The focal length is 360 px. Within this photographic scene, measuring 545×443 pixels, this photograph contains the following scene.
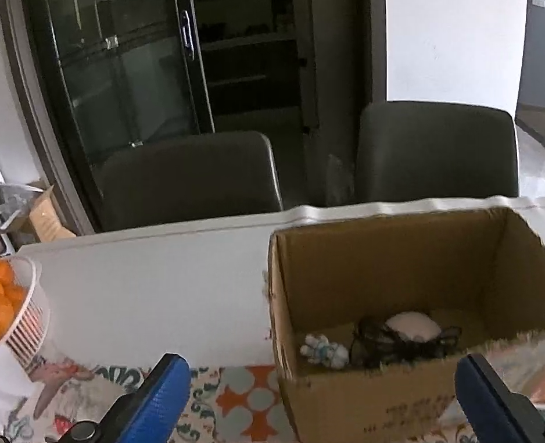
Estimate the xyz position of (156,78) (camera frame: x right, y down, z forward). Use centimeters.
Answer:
(-51.1, -61.7, 140.4)

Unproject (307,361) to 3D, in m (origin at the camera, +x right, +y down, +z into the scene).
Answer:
(0.035, 0.146, 0.353)

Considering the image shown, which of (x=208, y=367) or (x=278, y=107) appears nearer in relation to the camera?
(x=208, y=367)

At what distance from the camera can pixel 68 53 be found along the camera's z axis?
1.31 metres

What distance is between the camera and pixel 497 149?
685mm

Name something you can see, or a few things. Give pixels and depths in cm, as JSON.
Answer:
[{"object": "white table", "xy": [164, 284], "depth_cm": 51.3}, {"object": "open cardboard box", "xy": [356, 406], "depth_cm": 21.1}]

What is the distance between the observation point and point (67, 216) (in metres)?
1.67

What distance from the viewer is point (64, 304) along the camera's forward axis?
509 millimetres

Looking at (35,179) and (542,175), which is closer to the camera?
(35,179)

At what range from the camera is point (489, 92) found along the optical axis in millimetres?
1236

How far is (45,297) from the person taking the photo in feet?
1.67

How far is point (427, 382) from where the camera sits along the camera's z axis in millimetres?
198

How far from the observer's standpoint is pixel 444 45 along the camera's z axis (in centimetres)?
114.5

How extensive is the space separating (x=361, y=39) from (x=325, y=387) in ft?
4.74

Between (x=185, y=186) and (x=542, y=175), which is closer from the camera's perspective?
(x=185, y=186)

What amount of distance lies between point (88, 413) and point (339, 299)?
11.91 inches

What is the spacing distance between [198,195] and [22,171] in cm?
143.8

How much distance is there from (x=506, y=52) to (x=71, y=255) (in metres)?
1.61
